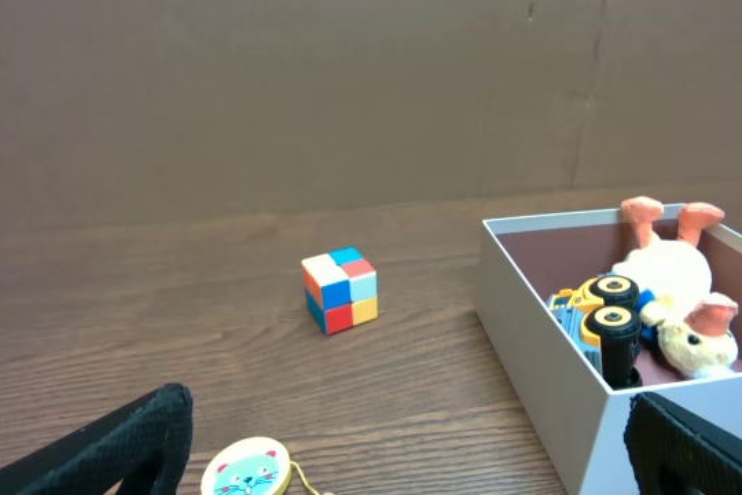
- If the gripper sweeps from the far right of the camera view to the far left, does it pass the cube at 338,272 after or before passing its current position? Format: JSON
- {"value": "after"}
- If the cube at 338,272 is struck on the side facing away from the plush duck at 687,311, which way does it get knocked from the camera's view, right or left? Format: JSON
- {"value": "right"}
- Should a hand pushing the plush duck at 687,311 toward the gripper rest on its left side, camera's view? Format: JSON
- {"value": "no"}
